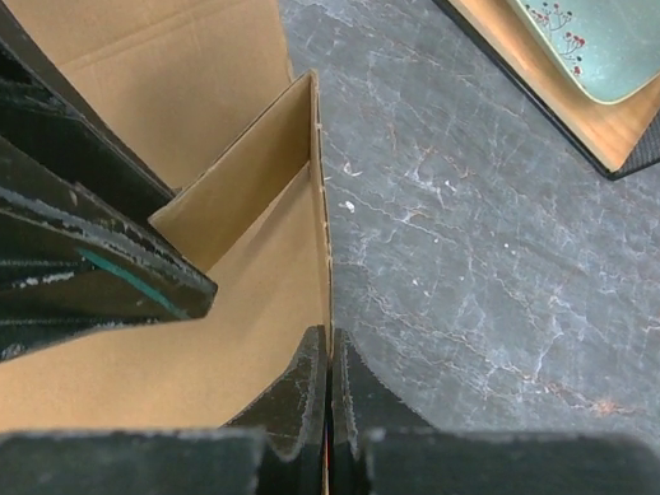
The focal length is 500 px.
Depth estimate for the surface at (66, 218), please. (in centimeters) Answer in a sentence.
From the viewpoint of this photo, the surface at (66, 218) is 9.4 cm away.

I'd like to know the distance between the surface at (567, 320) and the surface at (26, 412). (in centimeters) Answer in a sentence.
In the real scene, the surface at (567, 320) and the surface at (26, 412) are separated by 33.1 cm, point to point.

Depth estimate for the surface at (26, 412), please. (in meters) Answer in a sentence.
The surface at (26, 412) sits 0.213 m from the camera.

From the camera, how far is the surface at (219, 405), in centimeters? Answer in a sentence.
The surface at (219, 405) appears at a camera distance of 19.9 cm.

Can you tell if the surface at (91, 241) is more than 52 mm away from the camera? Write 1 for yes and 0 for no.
1

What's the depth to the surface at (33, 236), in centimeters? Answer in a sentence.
Measured from the camera, the surface at (33, 236) is 9.5 cm away.

